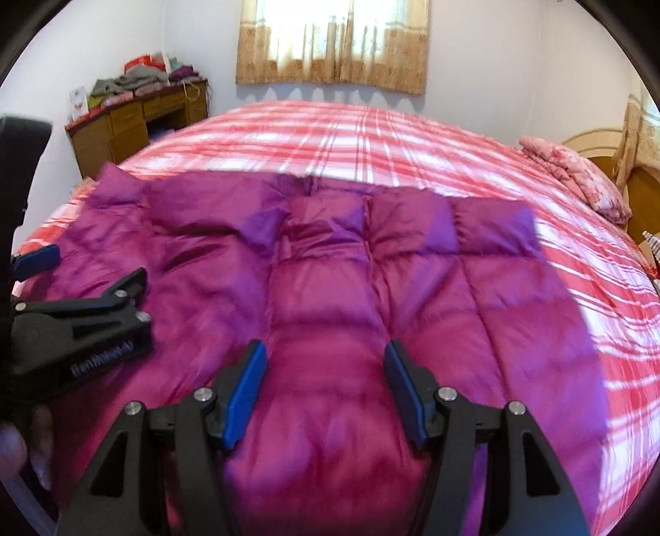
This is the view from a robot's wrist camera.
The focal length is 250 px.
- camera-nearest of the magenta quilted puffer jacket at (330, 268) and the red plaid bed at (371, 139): the magenta quilted puffer jacket
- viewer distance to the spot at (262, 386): 10cm
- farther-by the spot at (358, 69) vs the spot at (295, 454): 128cm
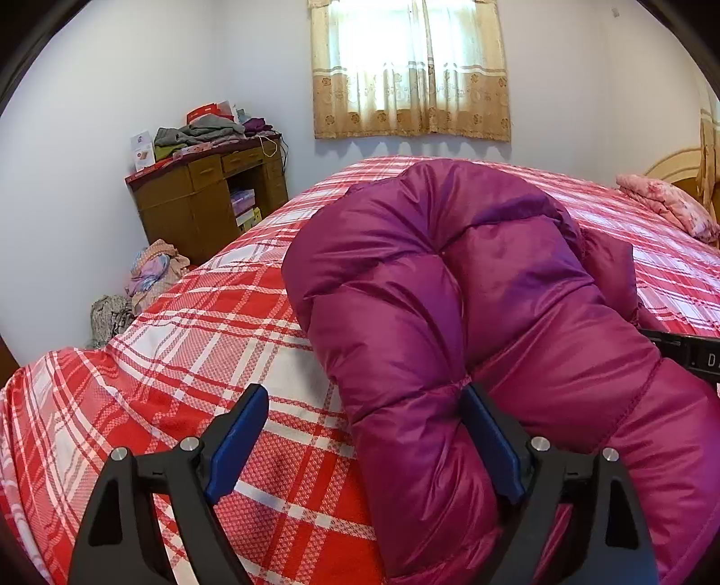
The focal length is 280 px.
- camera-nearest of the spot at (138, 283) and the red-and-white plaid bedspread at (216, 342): the red-and-white plaid bedspread at (216, 342)
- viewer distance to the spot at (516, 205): 14cm
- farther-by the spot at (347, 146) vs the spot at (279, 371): 173cm
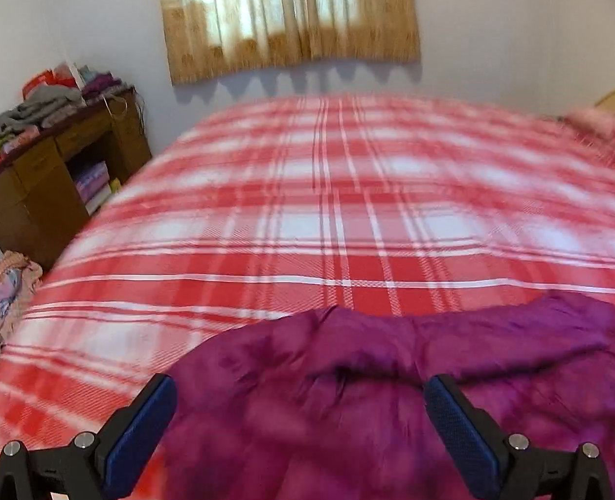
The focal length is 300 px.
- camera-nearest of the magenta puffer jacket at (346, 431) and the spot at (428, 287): the magenta puffer jacket at (346, 431)
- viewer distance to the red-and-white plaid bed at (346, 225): 32cm
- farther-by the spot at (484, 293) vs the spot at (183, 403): 8cm
